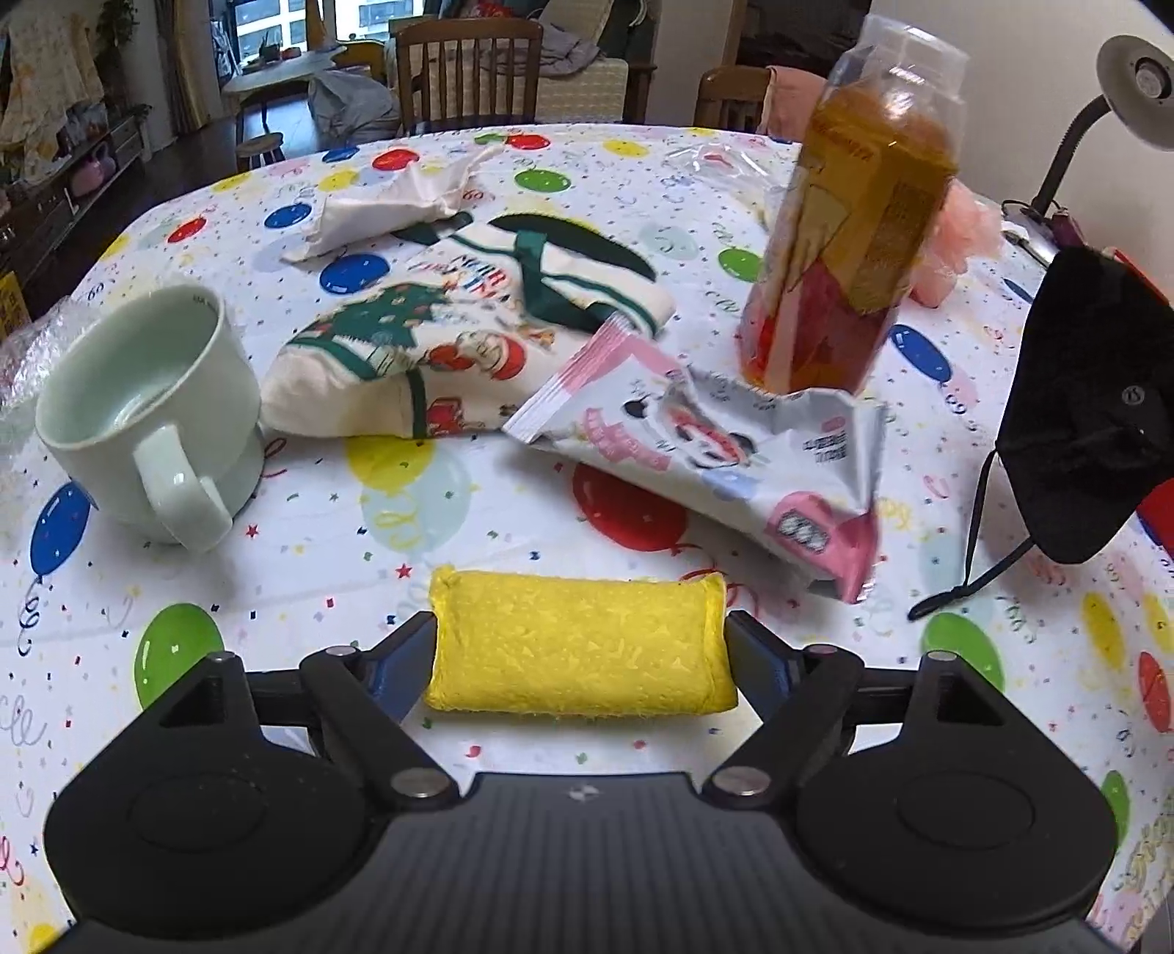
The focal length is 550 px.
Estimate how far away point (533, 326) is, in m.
0.224
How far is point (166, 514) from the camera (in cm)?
11.8
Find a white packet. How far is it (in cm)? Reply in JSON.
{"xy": [389, 206], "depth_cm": 27.8}
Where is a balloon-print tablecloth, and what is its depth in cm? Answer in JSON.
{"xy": [441, 514], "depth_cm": 19.5}
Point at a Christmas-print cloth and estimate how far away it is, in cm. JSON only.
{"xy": [470, 331], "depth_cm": 19.2}
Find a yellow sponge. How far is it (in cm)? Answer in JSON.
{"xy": [580, 650], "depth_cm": 13.3}
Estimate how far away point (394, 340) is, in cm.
17.8
